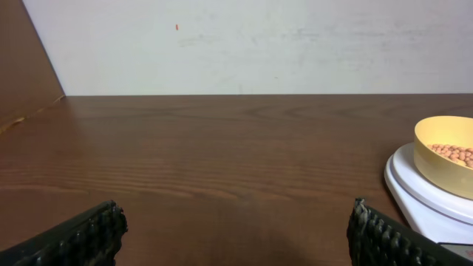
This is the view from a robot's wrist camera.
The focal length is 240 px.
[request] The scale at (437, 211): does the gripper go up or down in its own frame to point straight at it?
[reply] down
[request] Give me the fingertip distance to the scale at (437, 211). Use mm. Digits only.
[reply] 272
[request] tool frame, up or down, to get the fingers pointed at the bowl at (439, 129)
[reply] down
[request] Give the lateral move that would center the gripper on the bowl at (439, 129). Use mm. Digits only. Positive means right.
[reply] +262
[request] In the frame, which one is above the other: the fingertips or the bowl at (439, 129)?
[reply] the bowl at (439, 129)
